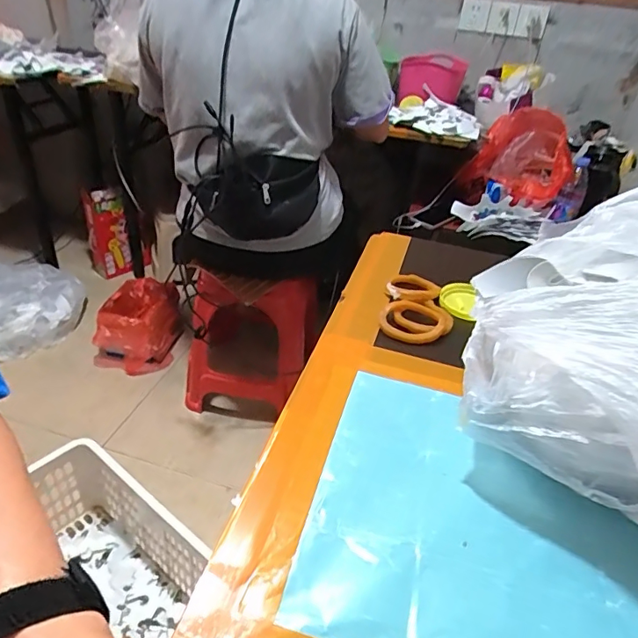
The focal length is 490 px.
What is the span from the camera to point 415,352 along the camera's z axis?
48.1cm

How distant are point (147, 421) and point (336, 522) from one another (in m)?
1.199

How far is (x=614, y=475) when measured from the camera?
0.973 ft

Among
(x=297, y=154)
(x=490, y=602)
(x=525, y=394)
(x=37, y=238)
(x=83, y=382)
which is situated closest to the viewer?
(x=490, y=602)

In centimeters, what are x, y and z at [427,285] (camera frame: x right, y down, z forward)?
(12.5, -3.9, 56.8)

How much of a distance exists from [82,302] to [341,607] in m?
1.659

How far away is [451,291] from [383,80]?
600 millimetres

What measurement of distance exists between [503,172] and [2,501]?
1401mm

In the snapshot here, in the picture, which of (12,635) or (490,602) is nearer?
(12,635)

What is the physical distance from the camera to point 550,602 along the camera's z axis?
288 mm

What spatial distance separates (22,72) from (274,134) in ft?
3.011

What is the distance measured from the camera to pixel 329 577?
0.950 feet

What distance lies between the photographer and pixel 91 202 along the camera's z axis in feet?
5.769

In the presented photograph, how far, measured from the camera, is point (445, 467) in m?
0.362

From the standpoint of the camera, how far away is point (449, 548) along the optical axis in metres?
0.307

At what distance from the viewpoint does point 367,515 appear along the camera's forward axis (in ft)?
1.070

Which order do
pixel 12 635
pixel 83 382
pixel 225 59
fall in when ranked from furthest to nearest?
pixel 83 382 → pixel 225 59 → pixel 12 635

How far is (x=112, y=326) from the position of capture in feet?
4.708

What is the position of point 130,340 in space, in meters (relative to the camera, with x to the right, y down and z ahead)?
(-0.550, 0.063, 1.440)

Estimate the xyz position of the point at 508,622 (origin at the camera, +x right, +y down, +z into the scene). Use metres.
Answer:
(0.105, 0.169, 0.275)

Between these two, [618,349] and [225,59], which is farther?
[225,59]

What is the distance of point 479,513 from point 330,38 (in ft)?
2.849
